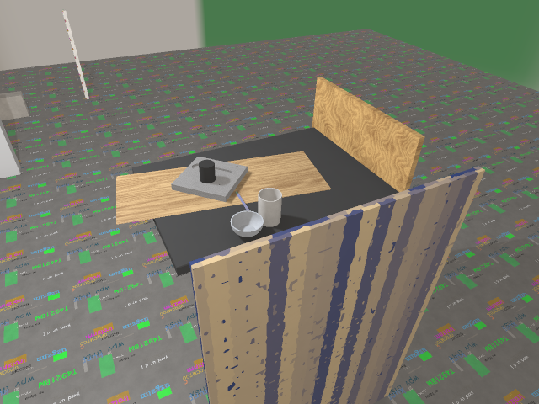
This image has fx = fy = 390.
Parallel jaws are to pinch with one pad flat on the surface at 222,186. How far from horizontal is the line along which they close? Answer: Around 90°.
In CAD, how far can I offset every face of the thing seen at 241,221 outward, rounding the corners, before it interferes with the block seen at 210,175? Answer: Around 10.4 centimeters.
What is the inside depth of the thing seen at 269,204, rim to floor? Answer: Around 8.1 centimeters.
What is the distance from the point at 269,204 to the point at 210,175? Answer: Around 25.3 centimeters.
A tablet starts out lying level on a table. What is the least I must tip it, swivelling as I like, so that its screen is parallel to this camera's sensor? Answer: Around 53°.
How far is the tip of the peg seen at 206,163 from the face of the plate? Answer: Around 5.7 centimeters.
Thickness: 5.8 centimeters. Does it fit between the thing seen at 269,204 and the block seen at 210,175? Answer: Yep.
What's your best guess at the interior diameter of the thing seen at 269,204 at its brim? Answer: Around 6.0 centimeters.
